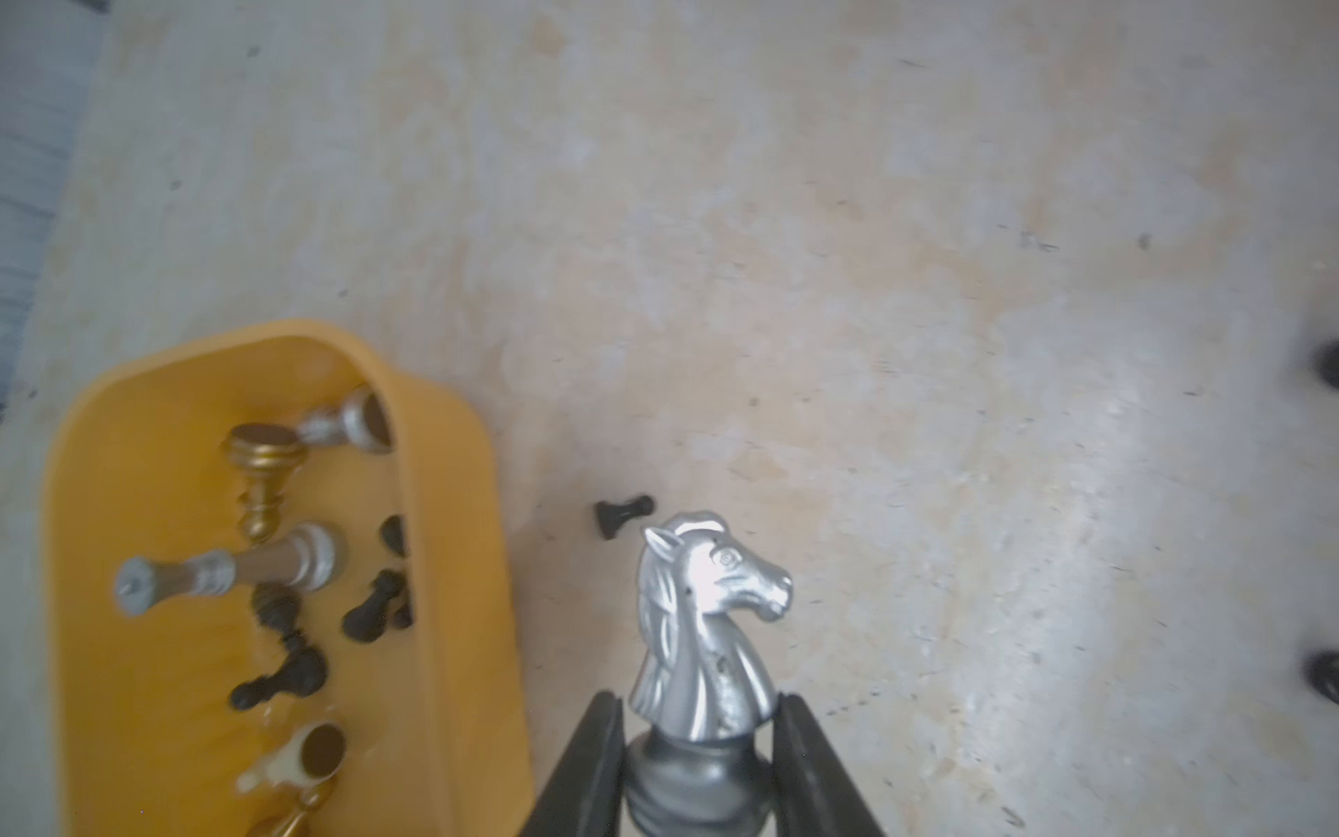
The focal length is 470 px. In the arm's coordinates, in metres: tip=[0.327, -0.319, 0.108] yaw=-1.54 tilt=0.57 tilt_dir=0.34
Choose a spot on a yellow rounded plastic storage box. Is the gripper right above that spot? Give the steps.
Yellow rounded plastic storage box: pixel (464, 579)
Spot straight below the gripper: (681, 699)
Error right in the picture ≈ -0.092 m
Error up in the picture ≈ 0.007 m
Picture right, in the arm's axes = (cos(yaw), sin(yaw)) = (cos(-1.54), sin(-1.54)) = (0.031, -1.000)
Picture up, in the arm's axes = (-sin(yaw), cos(yaw)) = (1.000, 0.031)
Move = error right · picture right + error up · picture up = -0.092 · (0.031, -1.000) + 0.007 · (1.000, 0.031) = (0.004, 0.092) m
Goal = tip + move = (0.327, -0.319) + (0.004, 0.092) = (0.331, -0.227) m
Distance to move = √(0.004² + 0.092²) = 0.092 m
Lined up (within 0.02 m)? 0.092 ≥ 0.02, so no
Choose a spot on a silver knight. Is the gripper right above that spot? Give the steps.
Silver knight: pixel (706, 623)
Spot straight below the gripper: (681, 699)
Error right in the picture ≈ 0.008 m
Error up in the picture ≈ 0.019 m
Picture right, in the arm's axes = (cos(yaw), sin(yaw)) = (cos(-1.54), sin(-1.54)) = (0.031, -1.000)
Picture up, in the arm's axes = (-sin(yaw), cos(yaw)) = (1.000, 0.031)
Move = error right · picture right + error up · picture up = 0.008 · (0.031, -1.000) + 0.019 · (1.000, 0.031) = (0.019, -0.007) m
Goal = tip + move = (0.327, -0.319) + (0.019, -0.007) = (0.346, -0.326) m
Distance to move = √(0.019² + (-0.007)²) = 0.02025 m
Lined up (within 0.02 m)? 0.02025 ≥ 0.02, so no
